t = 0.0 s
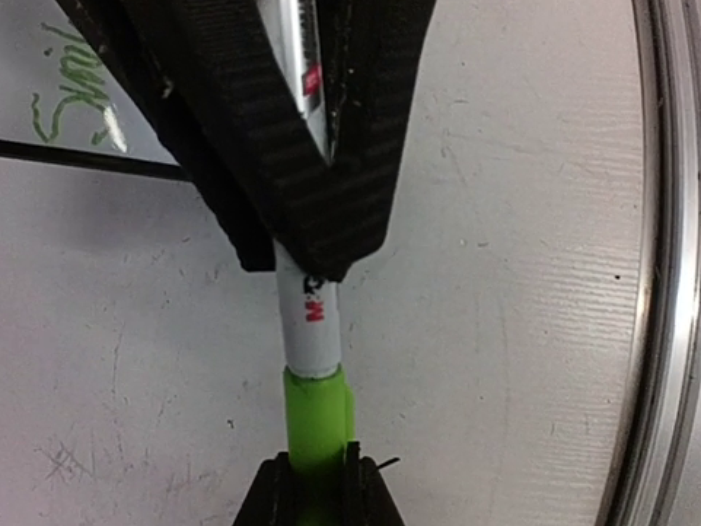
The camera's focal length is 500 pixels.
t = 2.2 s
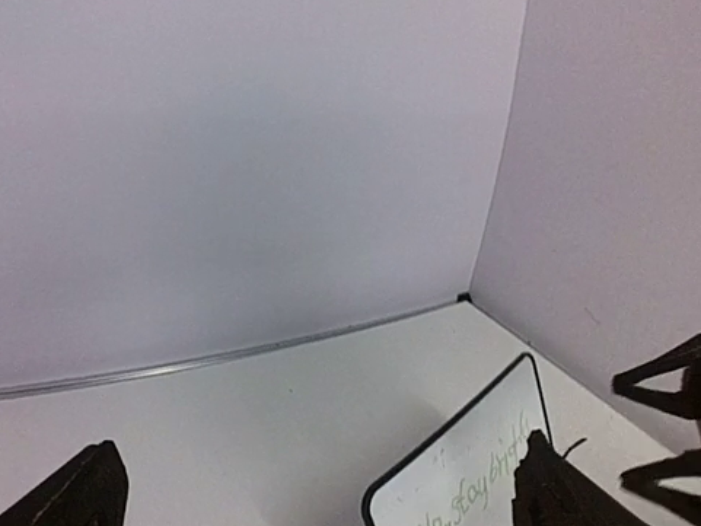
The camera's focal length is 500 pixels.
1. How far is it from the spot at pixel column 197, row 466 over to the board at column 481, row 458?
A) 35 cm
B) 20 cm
A
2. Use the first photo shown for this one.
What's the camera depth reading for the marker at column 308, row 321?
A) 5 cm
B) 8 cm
B
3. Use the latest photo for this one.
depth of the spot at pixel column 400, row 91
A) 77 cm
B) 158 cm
A
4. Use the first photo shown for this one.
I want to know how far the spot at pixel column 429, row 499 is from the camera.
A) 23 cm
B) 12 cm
A
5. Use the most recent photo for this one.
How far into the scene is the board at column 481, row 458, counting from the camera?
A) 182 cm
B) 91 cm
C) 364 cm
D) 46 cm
D
